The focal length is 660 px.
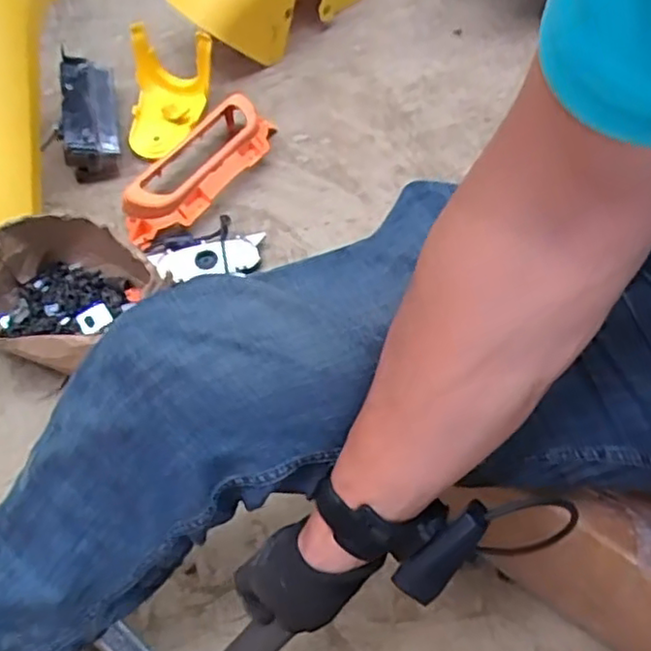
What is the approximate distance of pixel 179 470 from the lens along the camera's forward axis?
385mm

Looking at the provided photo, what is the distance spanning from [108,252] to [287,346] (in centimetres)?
52.5

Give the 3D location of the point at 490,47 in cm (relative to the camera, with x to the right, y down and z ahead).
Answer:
(25.0, -41.1, 107.4)

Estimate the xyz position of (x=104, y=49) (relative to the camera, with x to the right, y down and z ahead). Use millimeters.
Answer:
(-350, -423, 1097)

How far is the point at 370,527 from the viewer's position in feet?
1.210

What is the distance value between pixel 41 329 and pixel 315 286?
54.0 centimetres

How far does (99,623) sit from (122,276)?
1.547 feet

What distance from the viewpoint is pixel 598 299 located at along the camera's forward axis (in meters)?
0.299

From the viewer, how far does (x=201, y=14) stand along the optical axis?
972 millimetres

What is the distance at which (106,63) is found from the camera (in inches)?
42.35

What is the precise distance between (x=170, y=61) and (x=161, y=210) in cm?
39.9

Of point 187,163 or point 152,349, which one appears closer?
point 152,349

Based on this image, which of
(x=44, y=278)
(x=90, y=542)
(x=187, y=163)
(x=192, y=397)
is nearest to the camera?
(x=192, y=397)

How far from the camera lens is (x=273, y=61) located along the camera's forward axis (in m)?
1.067

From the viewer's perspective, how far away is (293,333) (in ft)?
1.220

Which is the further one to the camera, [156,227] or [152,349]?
[156,227]

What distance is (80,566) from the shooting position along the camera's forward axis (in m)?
0.430

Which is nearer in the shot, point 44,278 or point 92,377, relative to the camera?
point 92,377

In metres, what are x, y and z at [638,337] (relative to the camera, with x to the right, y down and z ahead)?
(0.173, 0.009, 0.369)

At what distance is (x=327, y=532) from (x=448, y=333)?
15.3 centimetres

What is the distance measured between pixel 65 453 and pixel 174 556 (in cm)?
10.7

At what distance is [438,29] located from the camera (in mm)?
1107

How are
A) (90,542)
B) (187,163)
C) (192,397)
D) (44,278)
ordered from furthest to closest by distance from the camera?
(187,163) > (44,278) > (90,542) > (192,397)
